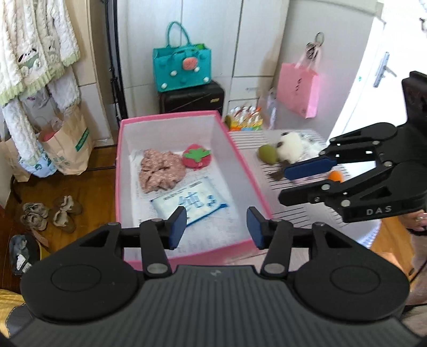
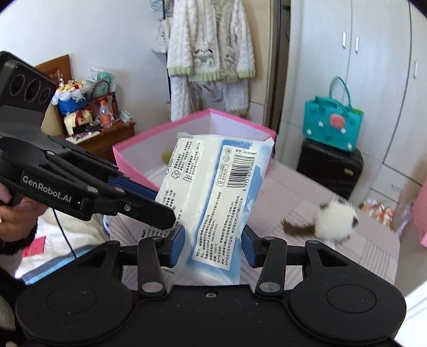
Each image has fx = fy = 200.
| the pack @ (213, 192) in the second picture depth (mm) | 157 |
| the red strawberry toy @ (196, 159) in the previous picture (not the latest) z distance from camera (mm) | 424 |
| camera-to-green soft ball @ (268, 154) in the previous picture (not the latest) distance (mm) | 472 |
